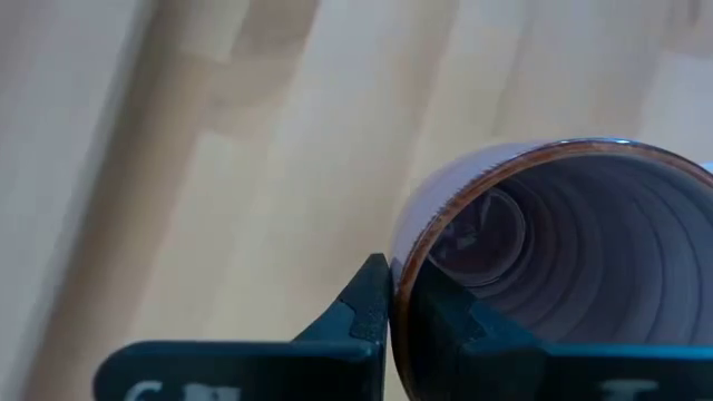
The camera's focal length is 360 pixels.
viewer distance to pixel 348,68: 25 cm
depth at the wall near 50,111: 20 cm
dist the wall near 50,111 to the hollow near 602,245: 28 cm
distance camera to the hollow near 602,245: 13 cm
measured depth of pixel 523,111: 25 cm
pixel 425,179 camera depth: 24 cm
